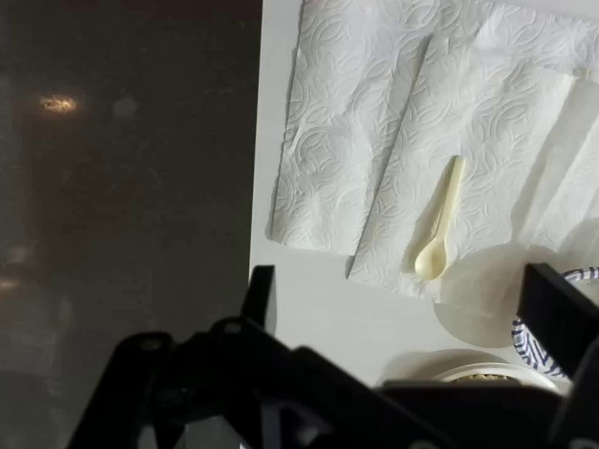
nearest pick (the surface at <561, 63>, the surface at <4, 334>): surface at <561, 63>
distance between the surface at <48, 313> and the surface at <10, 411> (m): 0.51
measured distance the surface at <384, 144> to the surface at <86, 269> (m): 1.25
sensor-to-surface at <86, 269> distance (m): 1.44
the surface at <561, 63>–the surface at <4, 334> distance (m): 1.76
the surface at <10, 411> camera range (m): 1.72
